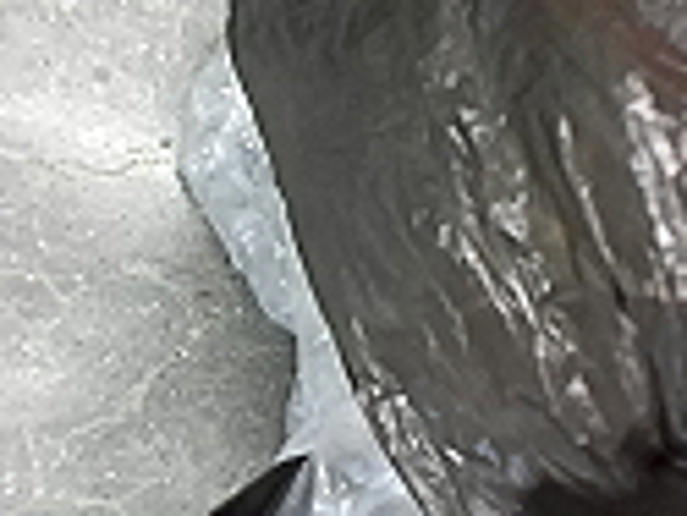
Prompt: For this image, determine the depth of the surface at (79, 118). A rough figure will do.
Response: 21 centimetres.

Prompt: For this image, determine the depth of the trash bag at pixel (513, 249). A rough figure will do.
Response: 11 centimetres.

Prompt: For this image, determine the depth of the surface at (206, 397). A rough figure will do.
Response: 21 centimetres.

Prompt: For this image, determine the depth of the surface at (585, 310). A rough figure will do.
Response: 10 centimetres.

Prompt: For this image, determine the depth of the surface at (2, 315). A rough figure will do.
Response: 19 centimetres.

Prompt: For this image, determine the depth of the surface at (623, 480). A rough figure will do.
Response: 10 centimetres.

